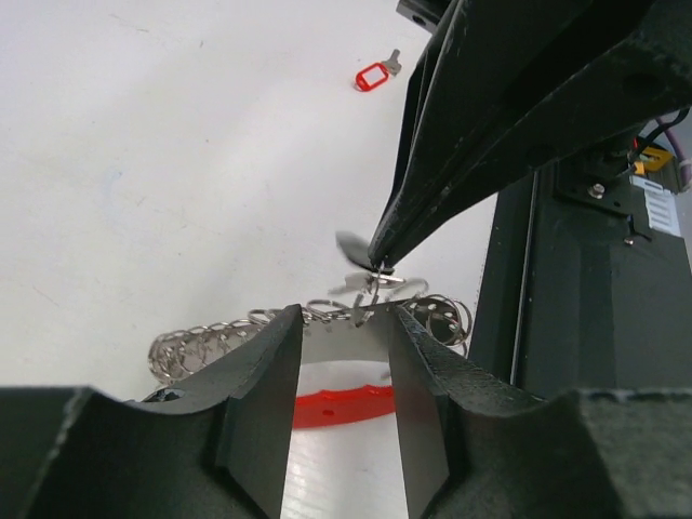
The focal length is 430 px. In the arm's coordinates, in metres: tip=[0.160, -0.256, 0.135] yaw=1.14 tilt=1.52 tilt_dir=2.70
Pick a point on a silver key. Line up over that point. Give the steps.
Silver key: pixel (393, 65)
Spot straight below the gripper: (324, 404)
Error right in the picture: about 0.067 m
Error up in the picture: about 0.392 m
Picture right, in the arm's axes = (cos(yaw), sin(yaw)) = (cos(1.14), sin(1.14)) = (0.418, 0.909)
Picture up, in the arm's axes = (-sin(yaw), cos(yaw)) = (-0.909, 0.418)
Move = error right * picture right + error up * picture up = 0.067 * (0.418, 0.909) + 0.392 * (-0.909, 0.418) = (-0.328, 0.225) m
Goal = tip + move = (0.160, -0.256) + (-0.328, 0.225) = (-0.168, -0.031) m
Distance to move = sqrt((-0.328)^2 + 0.225^2) = 0.398 m
Lined up before moving (within 0.02 m)? 0.398 >= 0.02, so no
